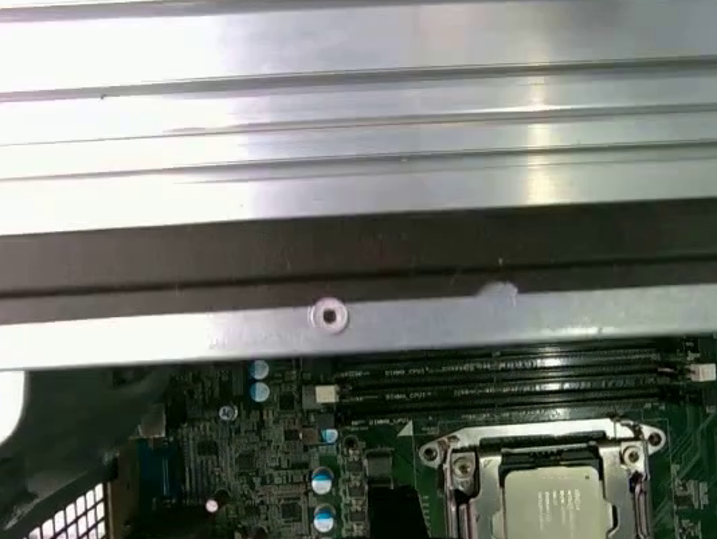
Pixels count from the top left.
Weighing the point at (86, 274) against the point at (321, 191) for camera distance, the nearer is the point at (86, 274).
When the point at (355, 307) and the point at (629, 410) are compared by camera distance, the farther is the point at (629, 410).
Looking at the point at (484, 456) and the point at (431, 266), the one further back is the point at (484, 456).
